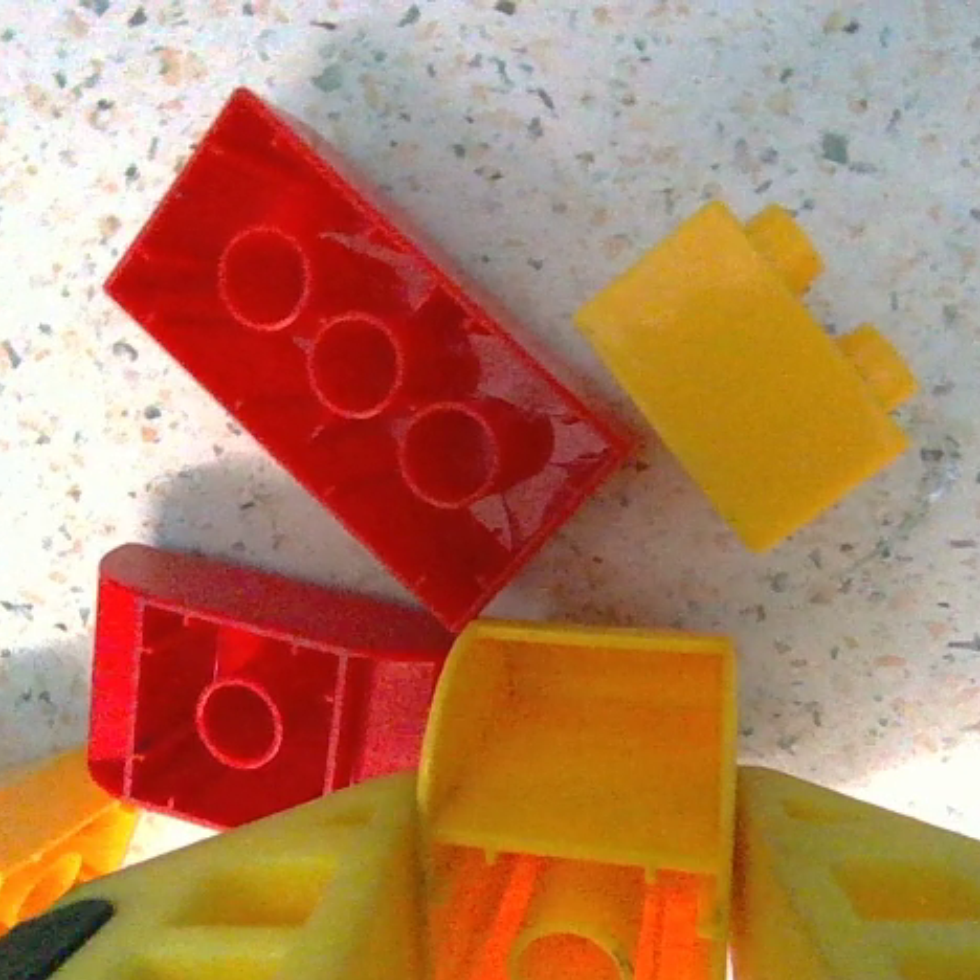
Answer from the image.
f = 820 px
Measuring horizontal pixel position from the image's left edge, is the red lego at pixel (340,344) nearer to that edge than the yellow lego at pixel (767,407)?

Yes

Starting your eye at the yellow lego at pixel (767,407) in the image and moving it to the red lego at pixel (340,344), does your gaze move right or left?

Left

